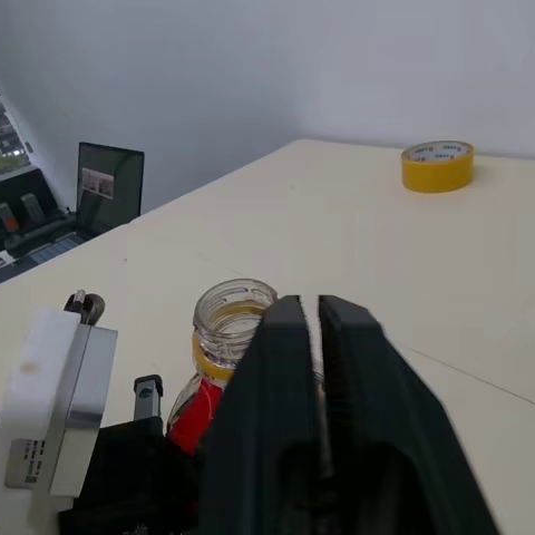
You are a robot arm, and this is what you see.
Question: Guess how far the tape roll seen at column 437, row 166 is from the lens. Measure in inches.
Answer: Around 22.0 in

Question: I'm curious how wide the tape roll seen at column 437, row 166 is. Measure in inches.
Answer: Around 3.4 in

